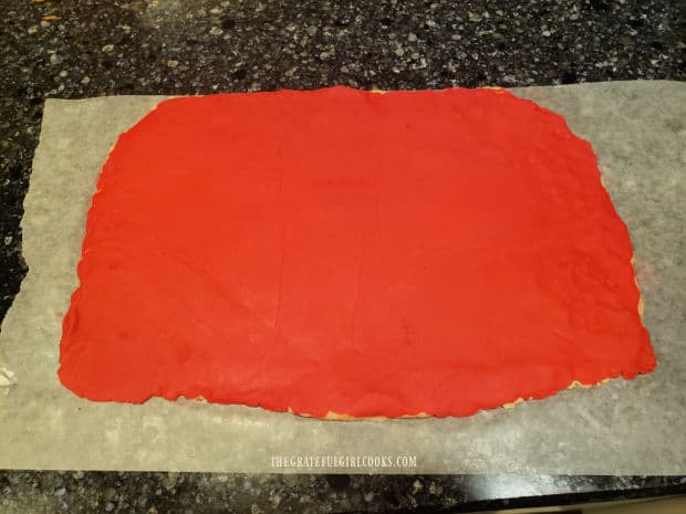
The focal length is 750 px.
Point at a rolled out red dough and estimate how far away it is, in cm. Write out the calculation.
Pixel: (351, 255)
Edges: (81, 260), (630, 255)
Apparent span = √((630 - 81)² + (260 - 255)²) = 549 px
True span ≈ 38.0 cm
Distance from the camera = focal length · true span / apparent span = 750 · 38.0 / 549 = 51.9 cm
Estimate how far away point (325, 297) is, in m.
0.504
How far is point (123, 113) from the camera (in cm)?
60.8
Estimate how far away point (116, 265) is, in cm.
52.7
